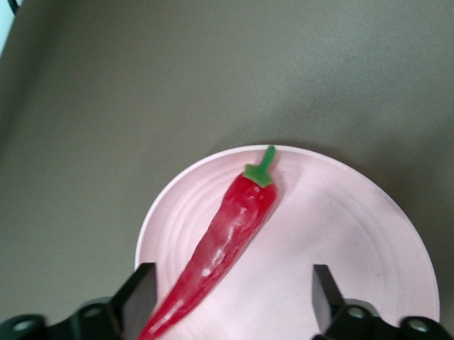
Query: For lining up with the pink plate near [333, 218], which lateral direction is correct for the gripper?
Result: right
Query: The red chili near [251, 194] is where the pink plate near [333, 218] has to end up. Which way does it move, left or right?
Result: left
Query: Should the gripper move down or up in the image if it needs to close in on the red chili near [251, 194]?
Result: up
